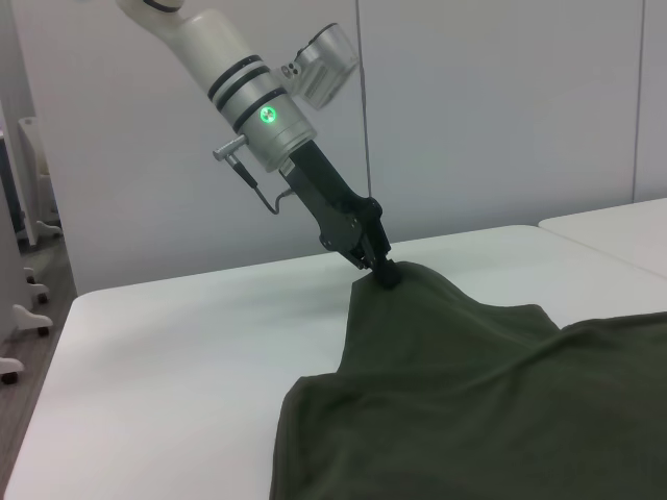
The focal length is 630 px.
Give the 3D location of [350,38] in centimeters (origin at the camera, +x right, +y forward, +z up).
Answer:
(1.4, 81.6, 27.5)

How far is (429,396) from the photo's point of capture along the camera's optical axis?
45.5 centimetres

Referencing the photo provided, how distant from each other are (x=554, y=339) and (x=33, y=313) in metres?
2.707

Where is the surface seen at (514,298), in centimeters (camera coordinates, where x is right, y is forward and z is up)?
(17.6, 64.0, -4.7)

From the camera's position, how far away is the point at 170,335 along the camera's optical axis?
61.5 centimetres

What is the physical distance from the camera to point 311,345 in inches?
22.52

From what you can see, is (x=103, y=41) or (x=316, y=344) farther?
(x=103, y=41)

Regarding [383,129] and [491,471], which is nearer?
[491,471]

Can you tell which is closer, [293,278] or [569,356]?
[569,356]

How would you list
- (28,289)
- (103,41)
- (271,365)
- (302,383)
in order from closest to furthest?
(302,383), (271,365), (103,41), (28,289)

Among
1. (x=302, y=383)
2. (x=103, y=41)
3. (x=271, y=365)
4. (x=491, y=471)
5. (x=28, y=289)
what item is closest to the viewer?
(x=491, y=471)

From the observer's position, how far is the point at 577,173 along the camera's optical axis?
0.935m

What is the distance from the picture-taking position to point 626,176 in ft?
3.124

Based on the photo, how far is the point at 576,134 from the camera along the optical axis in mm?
916

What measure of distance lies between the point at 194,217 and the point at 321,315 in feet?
0.893

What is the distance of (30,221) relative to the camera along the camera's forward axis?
3.732 m

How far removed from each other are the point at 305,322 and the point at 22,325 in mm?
2226

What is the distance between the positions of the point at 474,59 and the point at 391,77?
0.386 ft

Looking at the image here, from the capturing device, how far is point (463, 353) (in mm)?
521

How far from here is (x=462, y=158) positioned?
89.2cm

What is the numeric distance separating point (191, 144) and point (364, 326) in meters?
0.354

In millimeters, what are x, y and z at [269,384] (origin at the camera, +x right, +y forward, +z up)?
(-57, 510, -108)

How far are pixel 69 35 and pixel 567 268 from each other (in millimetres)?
623
